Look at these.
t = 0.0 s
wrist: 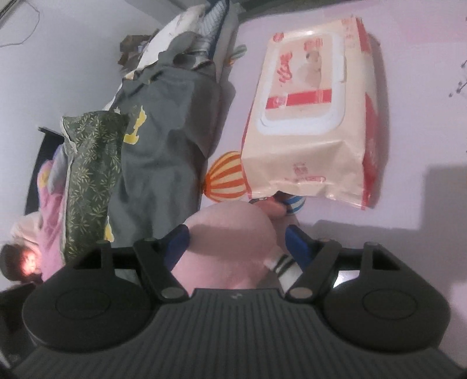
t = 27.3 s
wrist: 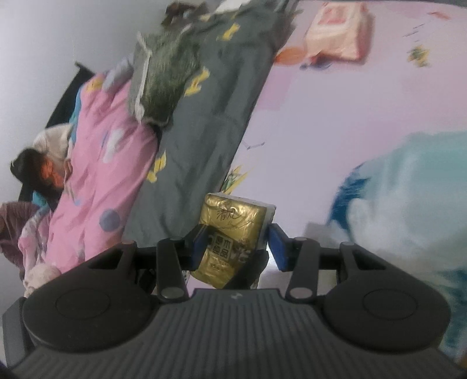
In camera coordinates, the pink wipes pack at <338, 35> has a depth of 29.7 cm.
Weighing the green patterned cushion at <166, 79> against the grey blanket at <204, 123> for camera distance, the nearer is the grey blanket.
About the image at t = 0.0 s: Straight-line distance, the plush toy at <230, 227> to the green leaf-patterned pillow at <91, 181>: 40.3 cm.
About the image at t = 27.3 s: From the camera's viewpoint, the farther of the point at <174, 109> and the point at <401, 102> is the point at <174, 109>.
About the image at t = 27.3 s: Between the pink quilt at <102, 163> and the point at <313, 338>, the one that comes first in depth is the point at <313, 338>.
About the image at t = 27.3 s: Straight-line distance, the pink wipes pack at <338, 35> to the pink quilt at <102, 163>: 60.2 cm.
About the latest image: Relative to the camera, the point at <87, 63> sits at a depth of 168.2 cm.
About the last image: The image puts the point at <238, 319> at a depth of 4.7 cm.
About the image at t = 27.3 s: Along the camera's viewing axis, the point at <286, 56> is 41.2 cm out.
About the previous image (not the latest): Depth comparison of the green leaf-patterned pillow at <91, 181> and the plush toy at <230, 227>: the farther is the green leaf-patterned pillow.
